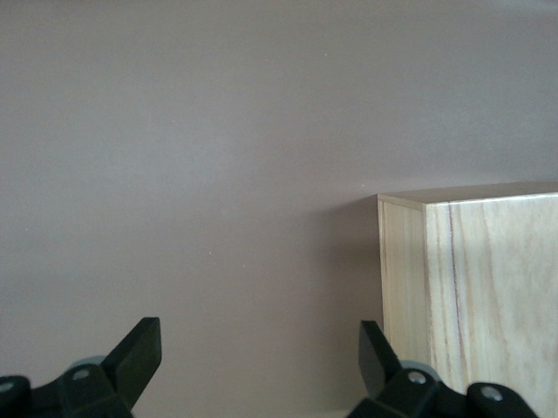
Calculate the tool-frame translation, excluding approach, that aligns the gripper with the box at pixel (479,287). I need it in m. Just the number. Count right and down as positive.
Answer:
[+0.25, +0.05]
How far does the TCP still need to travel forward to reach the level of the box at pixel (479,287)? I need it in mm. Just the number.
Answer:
234
